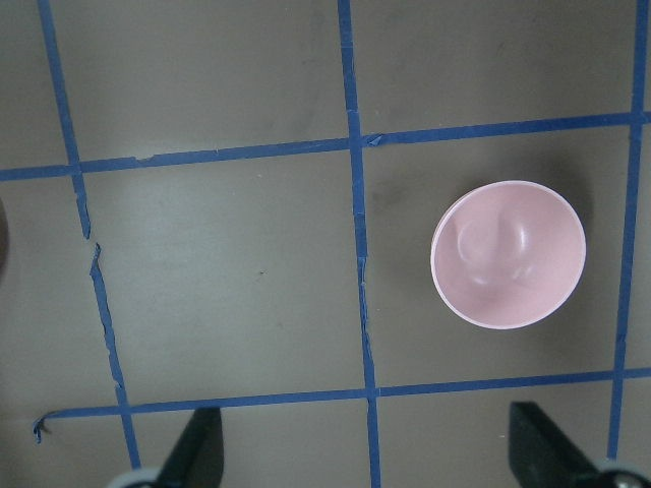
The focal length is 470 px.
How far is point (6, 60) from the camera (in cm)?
38.5
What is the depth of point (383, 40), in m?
0.38
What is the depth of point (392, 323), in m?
0.44
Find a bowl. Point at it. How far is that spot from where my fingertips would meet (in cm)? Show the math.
Where the fingertips would meet: at (362, 415), depth ≈ 16.0 cm
Bowl: at (509, 254), depth ≈ 41.3 cm
Ahead = object depth - fingertip depth = 41.3 - 16.0 = 25.3 cm
Right of the fingertips ≈ 14.7 cm
Down from the fingertips ≈ -5.0 cm
Straight-line distance = √(ahead² + right² + down²) = √(25.3² + 14.7² + (-5.0)²) = 29.7 cm
